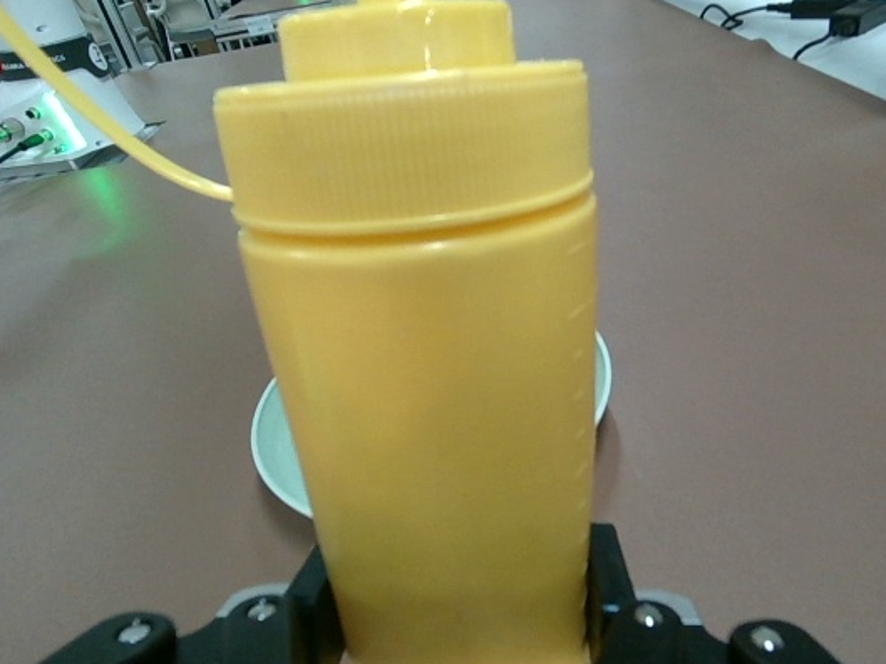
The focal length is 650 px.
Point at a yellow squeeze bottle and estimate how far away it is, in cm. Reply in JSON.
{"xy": [412, 202], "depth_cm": 7.9}
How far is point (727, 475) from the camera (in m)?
0.31
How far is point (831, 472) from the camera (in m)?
0.30
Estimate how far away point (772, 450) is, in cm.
32.0
